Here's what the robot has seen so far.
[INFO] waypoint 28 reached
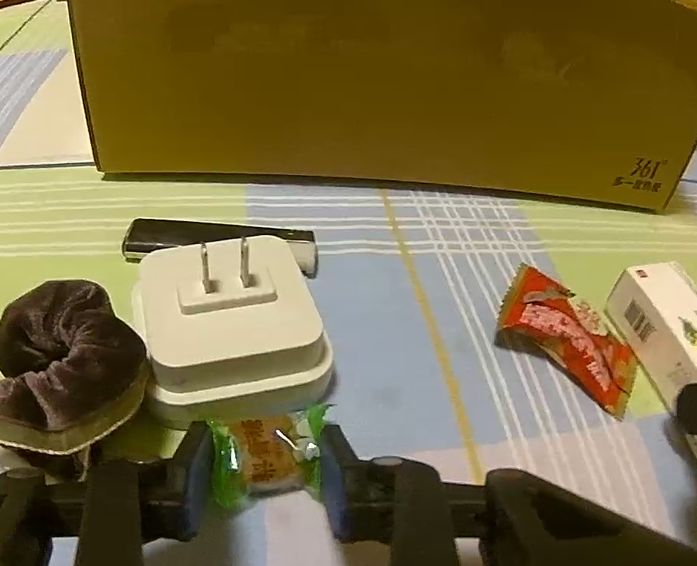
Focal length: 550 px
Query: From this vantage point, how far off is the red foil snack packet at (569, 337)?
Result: Approximately 8.1 in.
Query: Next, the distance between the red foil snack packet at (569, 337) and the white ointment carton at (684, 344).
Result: Approximately 2.0 in.
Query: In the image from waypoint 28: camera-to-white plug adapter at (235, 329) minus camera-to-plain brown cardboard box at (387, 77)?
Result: Approximately -2.8 in.
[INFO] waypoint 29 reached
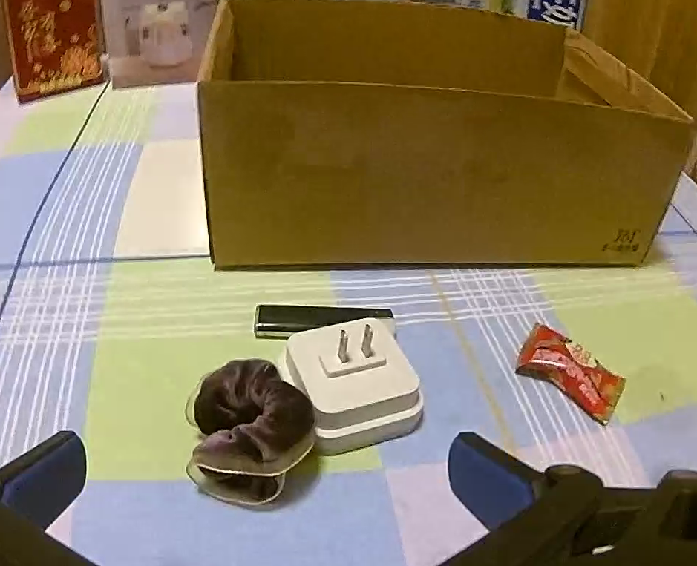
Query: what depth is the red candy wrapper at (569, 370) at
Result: Approximately 11.8 in.
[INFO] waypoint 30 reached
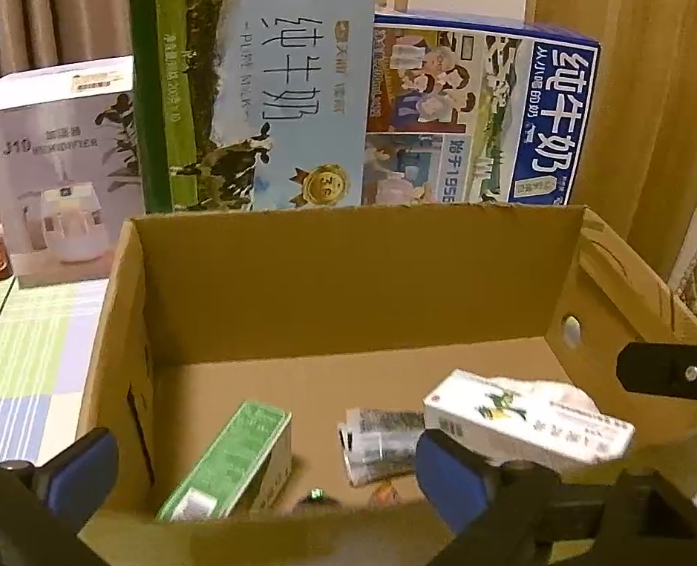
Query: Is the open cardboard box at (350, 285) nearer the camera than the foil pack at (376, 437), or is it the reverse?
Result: The foil pack.
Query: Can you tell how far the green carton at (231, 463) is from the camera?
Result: Approximately 10.9 in.
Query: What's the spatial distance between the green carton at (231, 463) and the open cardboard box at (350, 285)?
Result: Approximately 6.3 in.
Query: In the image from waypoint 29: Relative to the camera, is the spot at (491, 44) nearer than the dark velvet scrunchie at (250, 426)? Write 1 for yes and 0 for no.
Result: 0
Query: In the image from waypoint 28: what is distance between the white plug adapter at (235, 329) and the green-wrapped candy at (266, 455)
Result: Approximately 1.6 in.
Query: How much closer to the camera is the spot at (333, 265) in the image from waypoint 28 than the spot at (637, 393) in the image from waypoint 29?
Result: 2.9 in.
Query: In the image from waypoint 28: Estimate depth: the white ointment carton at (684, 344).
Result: Approximately 7.6 in.
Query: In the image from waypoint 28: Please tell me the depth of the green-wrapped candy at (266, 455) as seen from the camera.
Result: Approximately 6.0 in.
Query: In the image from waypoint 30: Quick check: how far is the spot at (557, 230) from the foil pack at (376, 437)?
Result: Approximately 8.1 in.
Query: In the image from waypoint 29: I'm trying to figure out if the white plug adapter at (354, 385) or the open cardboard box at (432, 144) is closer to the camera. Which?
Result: The white plug adapter.
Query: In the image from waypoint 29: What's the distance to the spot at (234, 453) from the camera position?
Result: Approximately 8.6 in.
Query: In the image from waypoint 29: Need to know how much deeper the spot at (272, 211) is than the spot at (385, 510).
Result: Approximately 3.7 in.
